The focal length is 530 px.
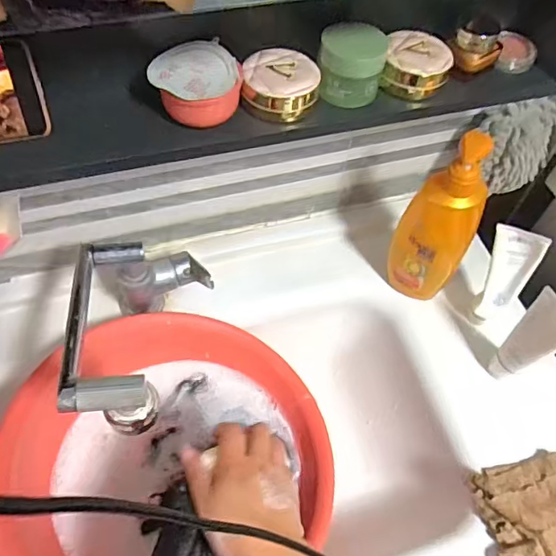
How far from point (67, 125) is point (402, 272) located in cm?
43.9

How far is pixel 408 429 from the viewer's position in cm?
71.7

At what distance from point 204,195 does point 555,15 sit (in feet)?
1.398

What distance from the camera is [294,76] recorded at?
0.476 meters

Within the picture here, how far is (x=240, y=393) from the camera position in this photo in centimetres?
70.9

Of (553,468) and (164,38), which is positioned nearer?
(164,38)

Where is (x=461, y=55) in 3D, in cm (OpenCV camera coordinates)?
(17.9, -21.7, 51.2)

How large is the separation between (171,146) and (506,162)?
430mm

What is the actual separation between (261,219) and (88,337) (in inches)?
10.86

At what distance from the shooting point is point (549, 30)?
1.722ft

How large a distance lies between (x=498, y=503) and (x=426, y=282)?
0.883 feet

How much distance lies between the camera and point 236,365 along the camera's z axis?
0.719 metres

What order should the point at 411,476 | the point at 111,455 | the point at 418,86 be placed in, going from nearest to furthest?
the point at 418,86 < the point at 111,455 < the point at 411,476

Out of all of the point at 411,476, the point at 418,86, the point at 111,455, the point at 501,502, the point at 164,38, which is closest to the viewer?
the point at 164,38

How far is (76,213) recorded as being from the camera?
627mm

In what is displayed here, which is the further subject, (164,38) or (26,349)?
(26,349)

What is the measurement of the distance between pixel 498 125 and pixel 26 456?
2.200ft

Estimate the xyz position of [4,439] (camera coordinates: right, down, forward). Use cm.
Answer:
(-28.3, 16.7, 54.4)

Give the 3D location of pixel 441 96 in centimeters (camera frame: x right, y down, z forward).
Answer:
(16.7, -18.6, 53.7)

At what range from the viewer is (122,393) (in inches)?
17.45

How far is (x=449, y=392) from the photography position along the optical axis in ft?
2.244

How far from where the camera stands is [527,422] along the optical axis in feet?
2.143

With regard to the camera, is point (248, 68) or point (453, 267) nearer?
point (248, 68)
